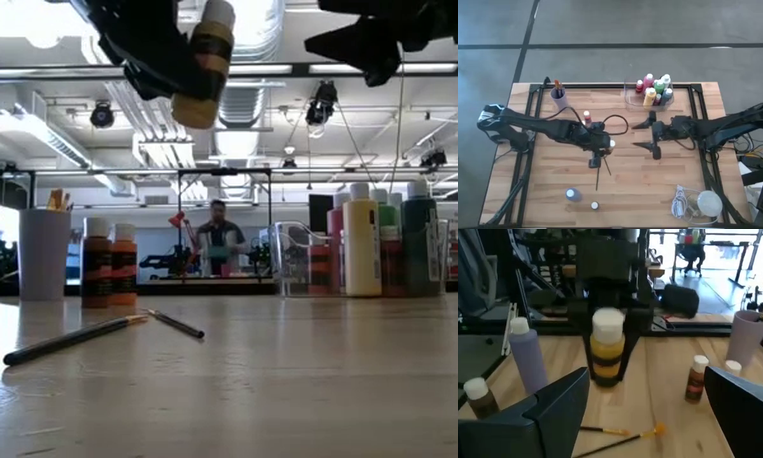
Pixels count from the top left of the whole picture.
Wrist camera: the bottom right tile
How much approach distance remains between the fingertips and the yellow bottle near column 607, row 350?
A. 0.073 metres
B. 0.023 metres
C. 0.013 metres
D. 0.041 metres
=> A.
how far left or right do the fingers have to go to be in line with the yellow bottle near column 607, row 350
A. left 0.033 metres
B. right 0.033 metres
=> A.
